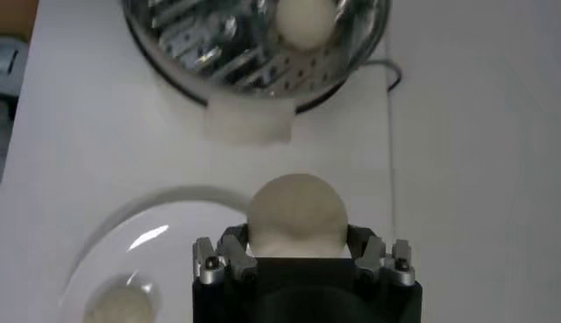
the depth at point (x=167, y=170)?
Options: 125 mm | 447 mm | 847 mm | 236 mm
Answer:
447 mm
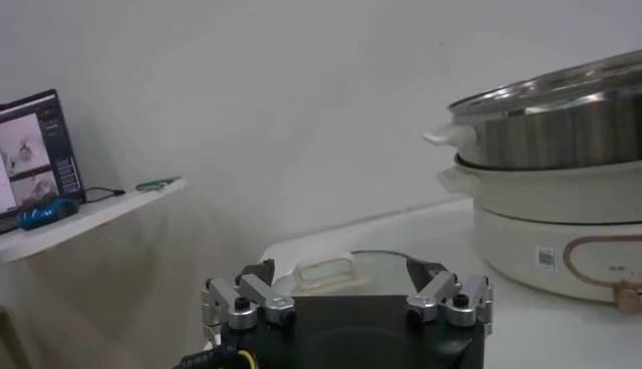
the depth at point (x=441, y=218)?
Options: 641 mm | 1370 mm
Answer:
641 mm
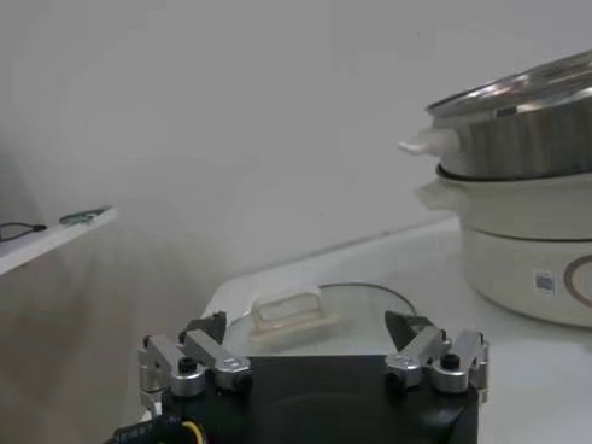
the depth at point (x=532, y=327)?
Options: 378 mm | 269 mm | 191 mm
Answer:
378 mm
